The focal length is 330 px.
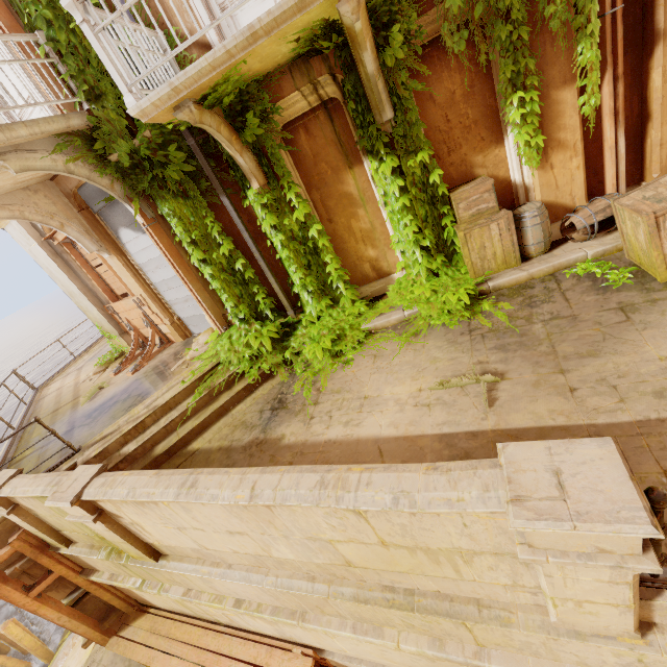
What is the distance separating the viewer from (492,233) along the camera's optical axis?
5.60 m

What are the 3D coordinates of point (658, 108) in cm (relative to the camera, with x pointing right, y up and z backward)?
(478, 331, -491)

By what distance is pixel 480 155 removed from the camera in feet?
18.8

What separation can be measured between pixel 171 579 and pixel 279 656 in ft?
6.84

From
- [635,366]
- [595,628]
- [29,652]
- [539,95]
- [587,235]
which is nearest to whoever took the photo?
[595,628]

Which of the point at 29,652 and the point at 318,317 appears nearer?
the point at 318,317

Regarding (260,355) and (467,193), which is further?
(260,355)

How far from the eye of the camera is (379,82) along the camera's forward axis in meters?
4.82

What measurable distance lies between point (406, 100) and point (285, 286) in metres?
4.08

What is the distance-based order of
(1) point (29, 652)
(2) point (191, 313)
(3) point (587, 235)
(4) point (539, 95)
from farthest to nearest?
1. (1) point (29, 652)
2. (2) point (191, 313)
3. (3) point (587, 235)
4. (4) point (539, 95)

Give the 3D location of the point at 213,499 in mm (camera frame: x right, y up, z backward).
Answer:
(-1069, -1477, -2963)

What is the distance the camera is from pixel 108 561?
5.35 meters

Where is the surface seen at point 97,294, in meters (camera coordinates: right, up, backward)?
(-6.92, 1.15, -9.78)

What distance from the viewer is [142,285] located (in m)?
8.59

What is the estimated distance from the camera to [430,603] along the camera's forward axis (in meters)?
2.94

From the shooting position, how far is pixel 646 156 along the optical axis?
17.7 feet

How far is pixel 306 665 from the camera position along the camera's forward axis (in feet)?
16.2

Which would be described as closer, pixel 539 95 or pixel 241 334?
pixel 539 95

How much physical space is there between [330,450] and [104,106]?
662 centimetres

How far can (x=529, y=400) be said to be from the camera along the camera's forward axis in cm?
374

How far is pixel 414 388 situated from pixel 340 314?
268 cm

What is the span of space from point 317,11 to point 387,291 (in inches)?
181

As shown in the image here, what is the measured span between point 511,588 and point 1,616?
83.0 feet
